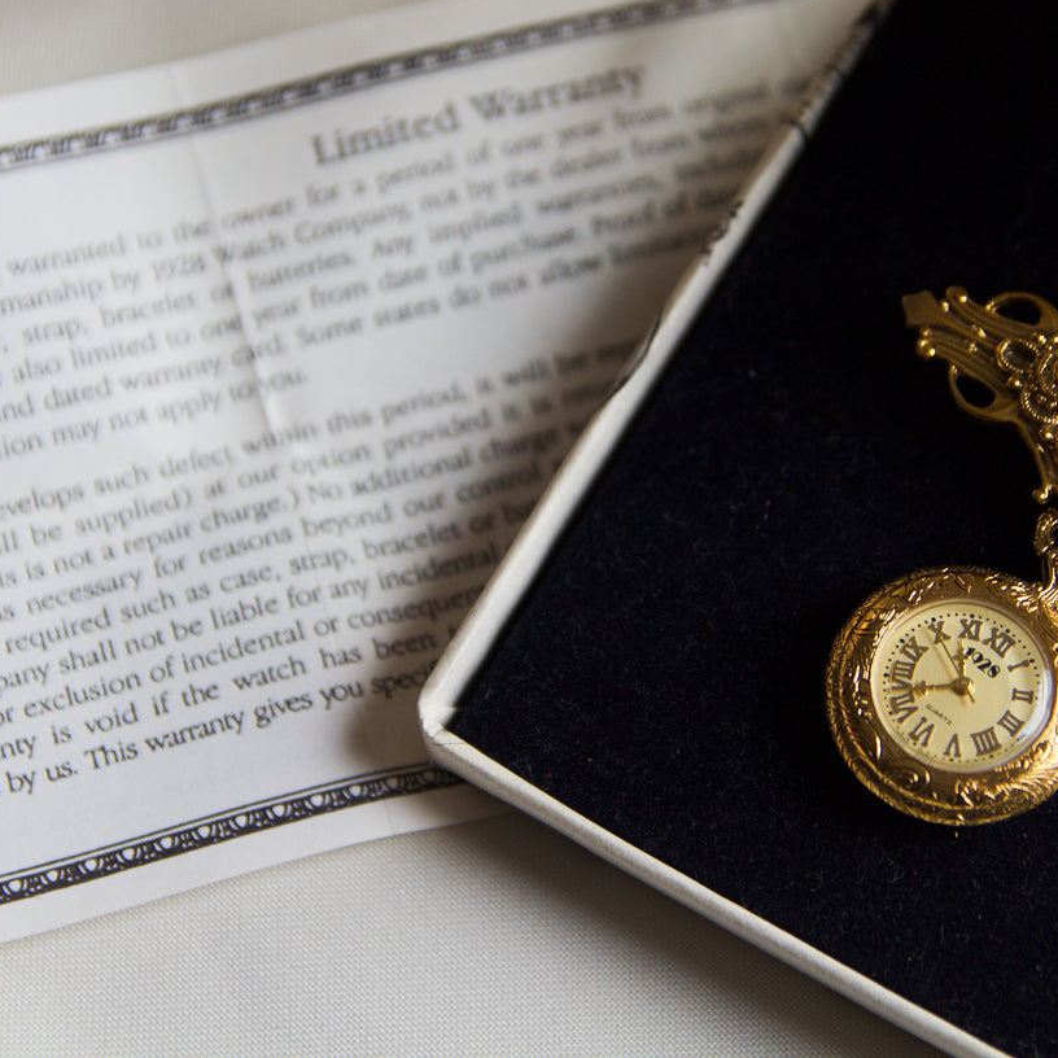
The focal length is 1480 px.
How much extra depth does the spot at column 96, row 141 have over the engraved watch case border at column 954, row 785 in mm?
about 36 mm
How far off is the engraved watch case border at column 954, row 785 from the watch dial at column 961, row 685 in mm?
about 9 mm
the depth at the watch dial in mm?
about 135 mm
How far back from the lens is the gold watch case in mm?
about 135 mm
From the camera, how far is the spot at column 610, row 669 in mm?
about 141 mm
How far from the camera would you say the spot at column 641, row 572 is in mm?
about 144 mm
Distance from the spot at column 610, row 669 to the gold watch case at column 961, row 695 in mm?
about 33 mm
